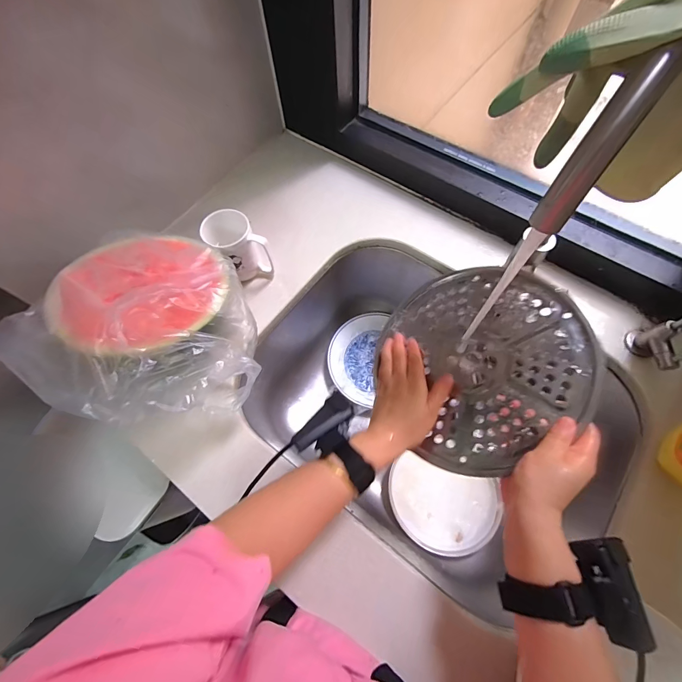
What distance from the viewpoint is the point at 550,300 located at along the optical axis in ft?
1.259

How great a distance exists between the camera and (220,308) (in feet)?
1.394

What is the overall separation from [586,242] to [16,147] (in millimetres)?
795

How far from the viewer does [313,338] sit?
0.708 meters

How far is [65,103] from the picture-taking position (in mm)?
449

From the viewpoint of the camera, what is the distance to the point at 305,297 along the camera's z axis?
0.600 metres

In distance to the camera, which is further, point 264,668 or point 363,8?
point 363,8

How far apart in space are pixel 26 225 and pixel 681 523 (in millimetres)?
938

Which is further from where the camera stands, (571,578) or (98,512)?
(98,512)

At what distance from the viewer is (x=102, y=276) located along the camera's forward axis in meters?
0.438

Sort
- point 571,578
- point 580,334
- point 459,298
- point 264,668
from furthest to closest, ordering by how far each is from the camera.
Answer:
point 459,298
point 580,334
point 571,578
point 264,668

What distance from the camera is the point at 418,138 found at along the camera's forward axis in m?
0.628

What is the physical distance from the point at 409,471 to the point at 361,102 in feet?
2.350

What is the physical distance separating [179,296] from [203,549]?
0.249 metres

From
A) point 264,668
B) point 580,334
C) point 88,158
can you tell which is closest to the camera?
point 264,668

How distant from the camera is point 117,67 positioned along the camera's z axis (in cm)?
48.2

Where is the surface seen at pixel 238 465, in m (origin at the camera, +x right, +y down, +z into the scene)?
(-0.140, 0.171, 0.463)

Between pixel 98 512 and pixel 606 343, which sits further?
pixel 606 343

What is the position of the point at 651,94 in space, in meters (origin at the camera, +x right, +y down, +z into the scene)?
(0.178, -0.141, 0.194)

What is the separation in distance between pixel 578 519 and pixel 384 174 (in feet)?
2.272

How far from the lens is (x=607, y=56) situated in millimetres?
199

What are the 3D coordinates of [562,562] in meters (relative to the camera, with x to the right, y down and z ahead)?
(0.185, 0.186, 0.283)

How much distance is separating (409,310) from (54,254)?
540mm
